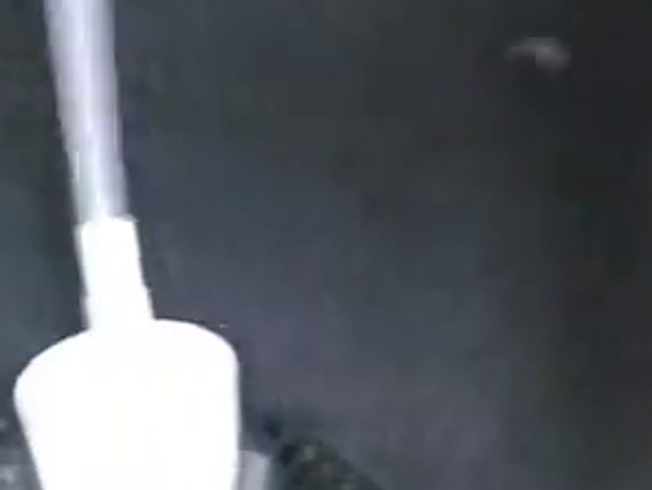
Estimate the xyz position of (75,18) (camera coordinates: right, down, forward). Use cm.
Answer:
(-2.6, -2.4, 10.3)

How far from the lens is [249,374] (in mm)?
126

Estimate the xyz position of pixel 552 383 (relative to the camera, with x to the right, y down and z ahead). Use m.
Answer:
(0.028, 0.018, 0.132)

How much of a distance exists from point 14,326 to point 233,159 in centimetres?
3.4

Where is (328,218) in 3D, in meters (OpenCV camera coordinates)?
(0.000, -0.003, 0.120)

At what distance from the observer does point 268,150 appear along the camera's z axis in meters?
0.12

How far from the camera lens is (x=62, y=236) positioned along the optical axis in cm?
11.6

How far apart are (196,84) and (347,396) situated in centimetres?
4.4

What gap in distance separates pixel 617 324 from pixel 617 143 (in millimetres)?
23

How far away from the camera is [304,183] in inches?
4.64

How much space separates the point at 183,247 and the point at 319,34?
0.095 feet

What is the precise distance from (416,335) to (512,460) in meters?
0.02

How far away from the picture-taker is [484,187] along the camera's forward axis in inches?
4.78

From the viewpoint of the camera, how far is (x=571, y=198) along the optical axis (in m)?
0.12

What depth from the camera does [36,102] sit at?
111 millimetres

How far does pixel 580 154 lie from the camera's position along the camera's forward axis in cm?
12.2

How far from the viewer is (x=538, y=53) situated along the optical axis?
117 millimetres

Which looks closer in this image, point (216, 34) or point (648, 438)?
point (216, 34)
